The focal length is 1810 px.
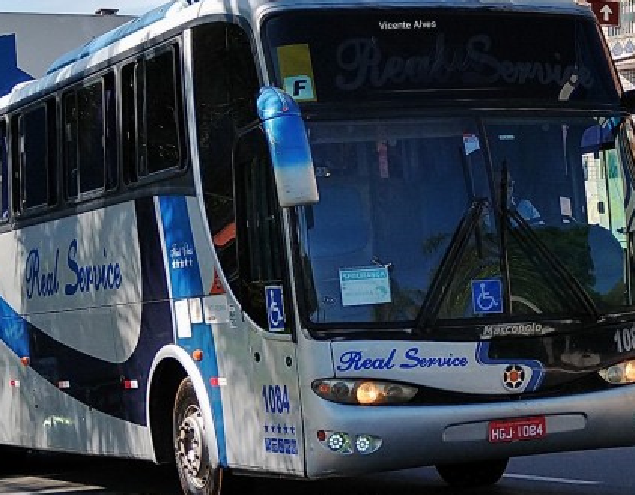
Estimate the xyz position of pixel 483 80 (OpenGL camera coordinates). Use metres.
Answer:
(1.09, 1.09, -11.83)

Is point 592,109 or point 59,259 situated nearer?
point 592,109

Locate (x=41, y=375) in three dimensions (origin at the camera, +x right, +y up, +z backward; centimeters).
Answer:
(-250, -116, -1634)

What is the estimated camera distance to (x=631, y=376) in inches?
464

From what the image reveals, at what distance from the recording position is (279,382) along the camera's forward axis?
11522 mm

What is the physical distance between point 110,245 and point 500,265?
4.00 meters

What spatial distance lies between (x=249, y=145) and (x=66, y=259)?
4064mm

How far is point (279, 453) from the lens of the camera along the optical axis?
11635 mm

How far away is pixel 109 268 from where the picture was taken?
1439 centimetres

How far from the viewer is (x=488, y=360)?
11.3 metres

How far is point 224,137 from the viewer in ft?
39.8

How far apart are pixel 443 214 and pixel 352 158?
0.67m

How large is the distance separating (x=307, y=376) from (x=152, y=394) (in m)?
2.70

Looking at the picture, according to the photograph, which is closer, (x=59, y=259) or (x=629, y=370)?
(x=629, y=370)

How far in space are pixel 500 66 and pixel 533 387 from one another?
84.1 inches

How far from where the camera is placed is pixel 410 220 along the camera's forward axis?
11314mm

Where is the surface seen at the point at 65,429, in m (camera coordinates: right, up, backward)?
(-2.19, -1.58, -15.69)

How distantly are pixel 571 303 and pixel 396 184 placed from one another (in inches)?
53.4

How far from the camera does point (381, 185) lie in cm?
1134

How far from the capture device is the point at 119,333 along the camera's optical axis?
14221mm
